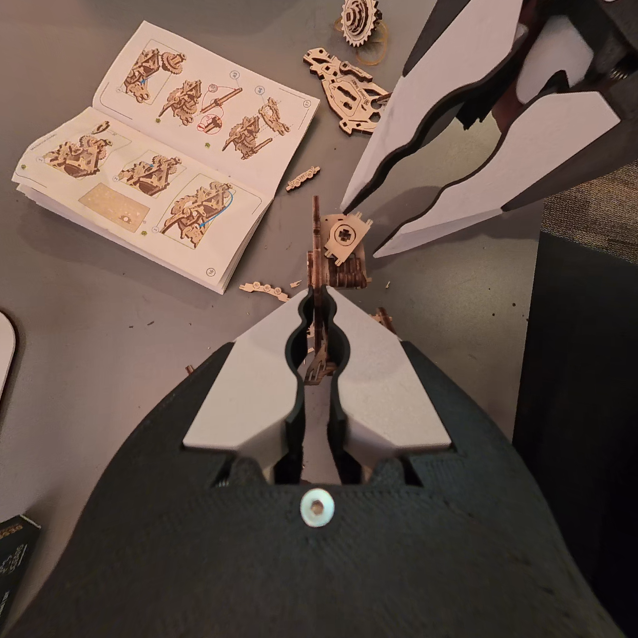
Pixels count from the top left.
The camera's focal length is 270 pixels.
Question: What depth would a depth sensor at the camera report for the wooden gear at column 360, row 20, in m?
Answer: 0.214 m

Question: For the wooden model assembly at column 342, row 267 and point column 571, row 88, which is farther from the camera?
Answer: The wooden model assembly at column 342, row 267

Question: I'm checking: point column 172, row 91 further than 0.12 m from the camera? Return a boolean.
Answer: True

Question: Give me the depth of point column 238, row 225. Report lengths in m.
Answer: 0.207 m

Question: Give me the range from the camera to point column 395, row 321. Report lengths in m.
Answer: 0.219 m

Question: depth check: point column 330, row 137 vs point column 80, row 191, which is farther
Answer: Point column 330, row 137

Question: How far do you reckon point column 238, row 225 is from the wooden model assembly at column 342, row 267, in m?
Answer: 0.094 m

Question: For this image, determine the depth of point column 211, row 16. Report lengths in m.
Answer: 0.231 m

